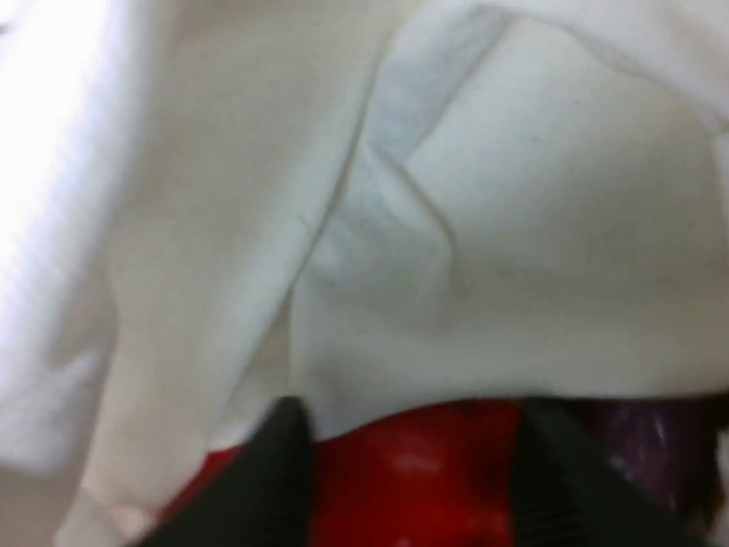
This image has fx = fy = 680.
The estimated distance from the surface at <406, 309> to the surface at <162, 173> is 1.9 in.
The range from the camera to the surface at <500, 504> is 4.8 in.
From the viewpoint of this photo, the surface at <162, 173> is 4.8 in away.
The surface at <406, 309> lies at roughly 4.7 in from the camera.
